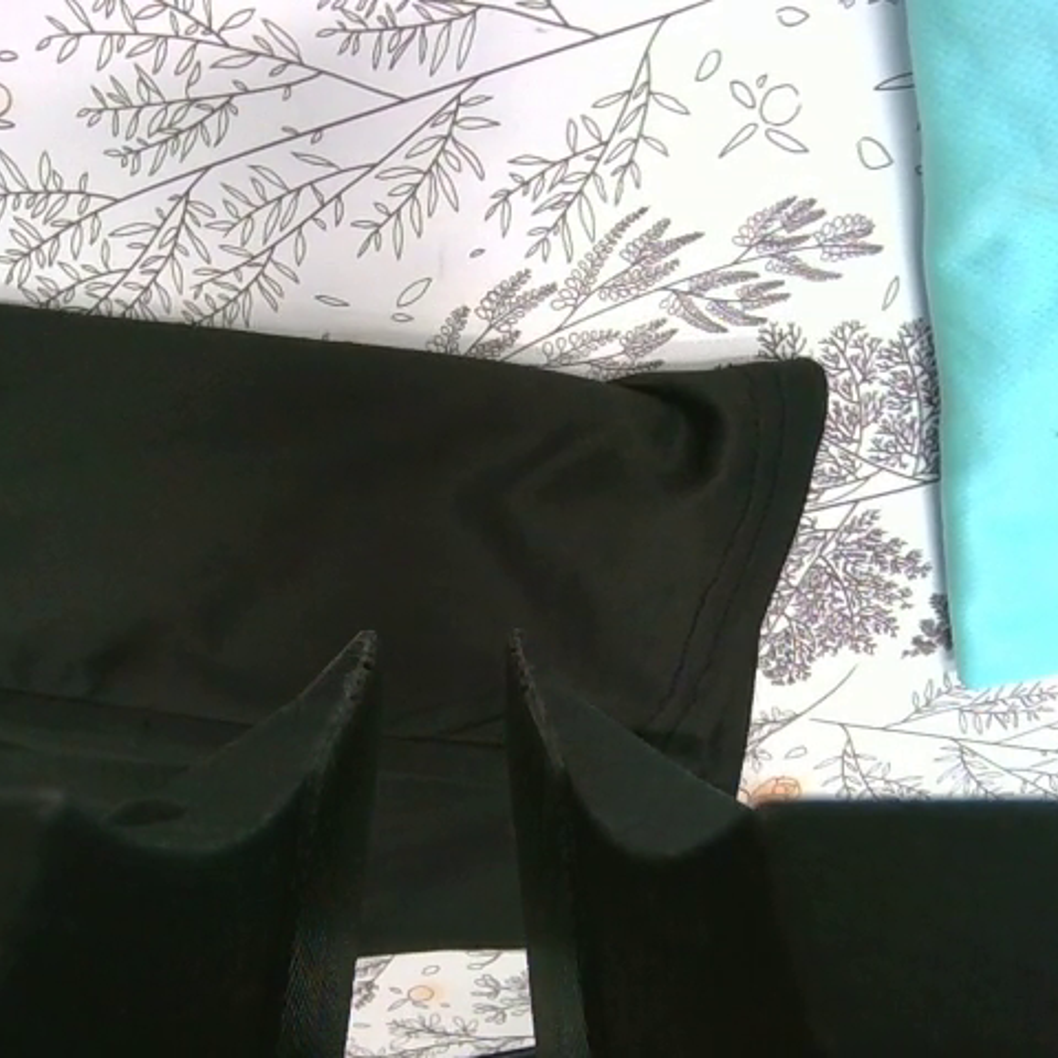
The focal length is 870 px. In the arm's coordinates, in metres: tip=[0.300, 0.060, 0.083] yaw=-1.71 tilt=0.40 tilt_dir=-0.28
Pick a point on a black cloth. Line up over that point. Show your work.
Black cloth: pixel (56, 545)
Where the gripper would land: (429, 484)
Gap right in the picture ~ -0.093 m
Gap up in the picture ~ -0.014 m
Picture right, in the arm's axes = (cos(yaw), sin(yaw)) = (cos(-1.71), sin(-1.71)) = (-0.139, -0.990)
Picture up, in the arm's axes = (-sin(yaw), cos(yaw)) = (0.990, -0.139)
Move = gap right * picture right + gap up * picture up = -0.093 * (-0.139, -0.990) + (-0.014) * (0.990, -0.139) = (-0.001, 0.094) m
New position = tip + move = (0.300, 0.060) + (-0.001, 0.094) = (0.299, 0.154) m
Distance to move = sqrt((-0.001)**2 + 0.094**2) = 0.094 m
Lined up already (within 0.02 m)? 0.094 >= 0.02, so no
